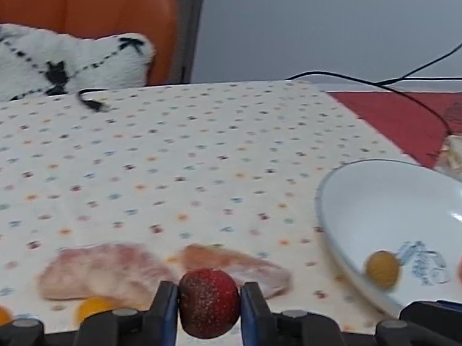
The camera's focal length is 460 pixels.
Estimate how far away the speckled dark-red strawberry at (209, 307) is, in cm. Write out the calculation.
Physical size: about 2.4 cm
Edge pixels: (208, 267), (211, 338)
Size in the image = sqrt((211 - 208)^2 + (338 - 267)^2) = 71 px
Distance from the camera = focal length * physical size / size in the image = 460 * 2.4 / 71 = 15.5 cm
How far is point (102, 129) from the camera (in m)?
0.441
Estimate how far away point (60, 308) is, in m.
0.255
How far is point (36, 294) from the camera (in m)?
0.259
